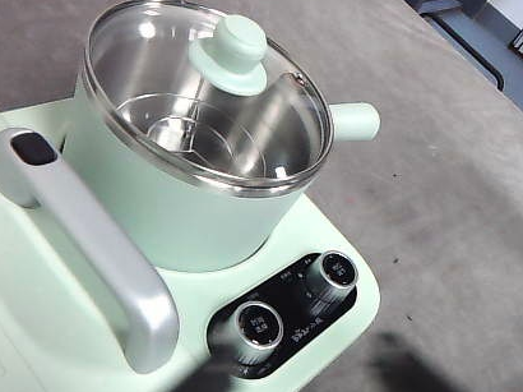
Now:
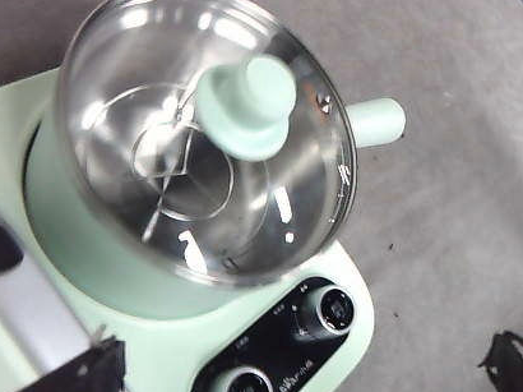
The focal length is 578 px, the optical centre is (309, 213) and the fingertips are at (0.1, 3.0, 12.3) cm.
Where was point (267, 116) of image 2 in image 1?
[246, 51]
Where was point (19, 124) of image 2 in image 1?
[53, 132]
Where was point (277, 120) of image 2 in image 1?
[255, 61]
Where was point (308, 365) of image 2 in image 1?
[317, 322]
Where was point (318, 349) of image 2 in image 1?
[327, 309]
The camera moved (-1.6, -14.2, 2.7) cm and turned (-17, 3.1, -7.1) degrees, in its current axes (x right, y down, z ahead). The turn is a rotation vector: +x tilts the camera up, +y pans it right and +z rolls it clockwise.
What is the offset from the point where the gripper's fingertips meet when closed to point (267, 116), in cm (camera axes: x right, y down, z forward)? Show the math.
In image 1: (246, 51)
Lens distortion: small
Corrected for the turn = (246, 51) rotated by (17, -3.1, 7.1) degrees = (238, -169)
Disparity in y = -169 - 116 = -285 px
Pixels from centre = -169 - 213 = -382 px
Depth = (focal length * move down - pixels from centre * move ahead) / disparity = (578 * (-14.2) - (-382) * 2.7) / (-285) = (-8207.6 - (-1031.4)) / (-285) = -7176.2 / (-285) = 25.2 cm
Right of the camera = (x - centre x) * depth / focal length = (267 - 309) * 25.2 / 578 = -1.8 cm
Down from the camera = (y - centre y) * depth / focal length = (116 - 213) * 25.2 / 578 = -4.2 cm
Offset = (right, down, depth) - fingertips = (-1.8, -4.2, 25.2) - (0.1, 3.0, 12.3) = (-1.9, -7.2, 12.9) cm
Between the fingers? no
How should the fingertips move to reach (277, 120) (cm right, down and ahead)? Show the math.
In image 1: (255, 61)
Lens distortion: small
Corrected for the turn = (255, 61) rotated by (17, -3.1, 7.1) degrees = (247, -155)
Disparity in y = -155 - 120 = -275 px
Pixels from centre = -155 - 213 = -368 px
Depth = (focal length * move down - pixels from centre * move ahead) / disparity = (578 * (-14.2) - (-368) * 2.7) / (-275) = (-8207.6 - (-993.6)) / (-275) = -7214 / (-275) = 26.2 cm
Right of the camera = (x - centre x) * depth / focal length = (277 - 309) * 26.2 / 578 = -1.5 cm
Down from the camera = (y - centre y) * depth / focal length = (120 - 213) * 26.2 / 578 = -4.2 cm
Offset = (right, down, depth) - fingertips = (-1.5, -4.2, 26.2) - (0.1, 3.0, 12.3) = (-1.6, -7.2, 13.9) cm
Between the fingers? no
